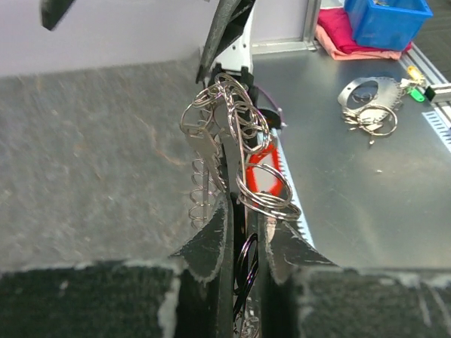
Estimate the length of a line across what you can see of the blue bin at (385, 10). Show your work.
Physical span ≈ 20.5 cm
Opposite edges: (347, 13), (432, 13)
Apparent span = 432 - 347 = 85 px
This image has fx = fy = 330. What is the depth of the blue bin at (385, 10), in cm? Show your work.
Depth = focal length * physical span / apparent span = 330 * 20.5 / 85 = 79.6 cm
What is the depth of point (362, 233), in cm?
53.9
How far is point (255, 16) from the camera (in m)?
0.82
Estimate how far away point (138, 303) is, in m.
0.03
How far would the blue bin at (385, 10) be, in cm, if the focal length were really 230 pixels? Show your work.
Depth = focal length * physical span / apparent span = 230 * 20.5 / 85 = 55.5 cm
